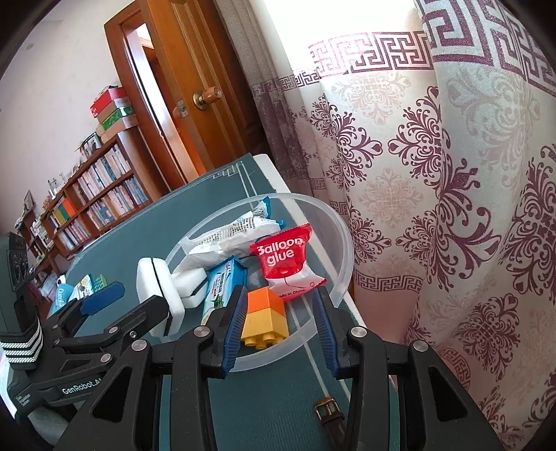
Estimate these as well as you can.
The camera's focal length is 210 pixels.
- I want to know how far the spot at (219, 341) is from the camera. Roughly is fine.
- That's 3 in.
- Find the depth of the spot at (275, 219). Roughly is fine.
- It's about 12 in away.
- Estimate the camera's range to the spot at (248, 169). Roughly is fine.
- It's roughly 19 in from the lens.
